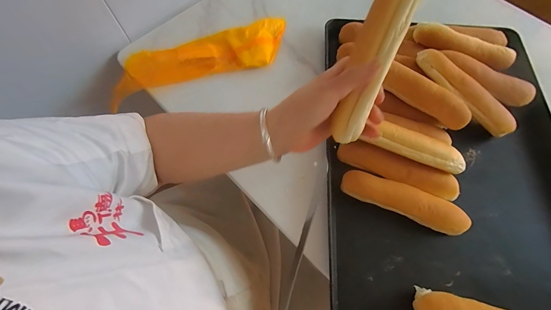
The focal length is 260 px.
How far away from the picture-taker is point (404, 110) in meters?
0.462

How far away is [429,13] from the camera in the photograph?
1.984 feet

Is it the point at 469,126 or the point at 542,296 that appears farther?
the point at 469,126

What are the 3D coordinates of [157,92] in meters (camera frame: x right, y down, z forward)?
(-0.208, -0.111, 0.461)

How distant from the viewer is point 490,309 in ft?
1.086

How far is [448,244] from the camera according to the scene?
401mm

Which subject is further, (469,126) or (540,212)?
(469,126)

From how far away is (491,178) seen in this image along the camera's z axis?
43.3cm

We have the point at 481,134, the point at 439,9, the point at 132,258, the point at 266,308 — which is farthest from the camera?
the point at 439,9

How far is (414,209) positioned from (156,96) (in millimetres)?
458

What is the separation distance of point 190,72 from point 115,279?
0.379 m

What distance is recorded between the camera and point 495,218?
0.407m

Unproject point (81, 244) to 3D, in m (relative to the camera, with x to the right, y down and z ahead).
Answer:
(-0.144, 0.066, 0.194)

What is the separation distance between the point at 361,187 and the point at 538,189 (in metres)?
0.292

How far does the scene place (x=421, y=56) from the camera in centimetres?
46.3

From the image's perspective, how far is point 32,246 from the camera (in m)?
0.168

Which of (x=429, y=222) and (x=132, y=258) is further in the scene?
(x=429, y=222)

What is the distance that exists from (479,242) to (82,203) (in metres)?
0.507

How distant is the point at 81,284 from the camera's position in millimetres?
185

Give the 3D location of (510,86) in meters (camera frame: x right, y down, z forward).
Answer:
(0.410, -0.120, 0.455)

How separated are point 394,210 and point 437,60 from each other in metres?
0.268

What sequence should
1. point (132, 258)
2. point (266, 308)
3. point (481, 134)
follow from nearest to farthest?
point (132, 258)
point (266, 308)
point (481, 134)

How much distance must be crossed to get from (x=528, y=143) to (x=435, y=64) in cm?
21.0
